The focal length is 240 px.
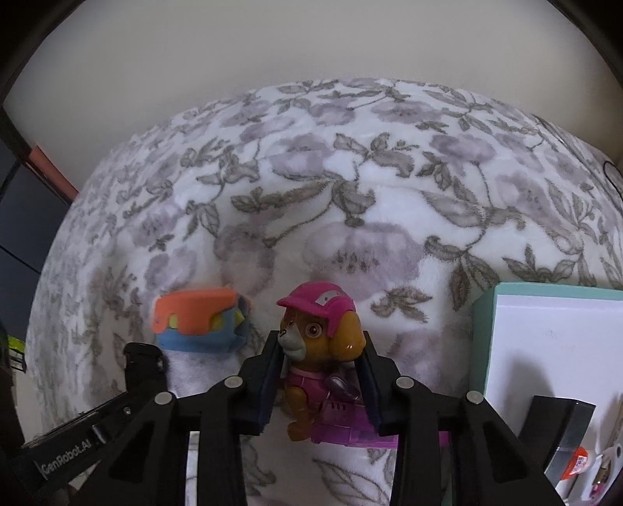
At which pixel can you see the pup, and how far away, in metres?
(319, 350), 0.097 metres

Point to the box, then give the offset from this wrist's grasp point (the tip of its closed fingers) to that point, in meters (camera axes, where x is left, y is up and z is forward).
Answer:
(483, 311), offset (-0.083, 0.018, -0.031)

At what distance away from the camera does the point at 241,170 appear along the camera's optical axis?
20.4 cm

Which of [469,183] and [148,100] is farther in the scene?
[148,100]

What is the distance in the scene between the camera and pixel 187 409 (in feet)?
0.207

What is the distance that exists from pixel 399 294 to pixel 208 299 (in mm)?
112

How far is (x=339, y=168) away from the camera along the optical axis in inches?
6.95

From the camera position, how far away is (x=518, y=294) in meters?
0.096

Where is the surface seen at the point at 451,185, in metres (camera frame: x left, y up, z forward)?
(-0.103, 0.067, 0.152)

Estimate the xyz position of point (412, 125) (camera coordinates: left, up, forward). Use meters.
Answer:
(-0.094, 0.146, 0.188)

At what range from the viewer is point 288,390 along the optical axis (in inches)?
3.83

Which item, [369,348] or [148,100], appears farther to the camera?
[148,100]

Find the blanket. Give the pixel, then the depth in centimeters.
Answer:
(351, 195), 16.4 centimeters

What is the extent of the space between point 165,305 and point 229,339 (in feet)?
0.189

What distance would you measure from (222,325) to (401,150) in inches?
7.46

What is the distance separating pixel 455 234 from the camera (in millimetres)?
136

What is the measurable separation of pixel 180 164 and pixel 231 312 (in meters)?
0.233

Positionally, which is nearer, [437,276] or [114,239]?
[437,276]

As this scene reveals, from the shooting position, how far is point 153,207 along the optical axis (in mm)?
220

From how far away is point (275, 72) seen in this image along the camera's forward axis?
276 mm
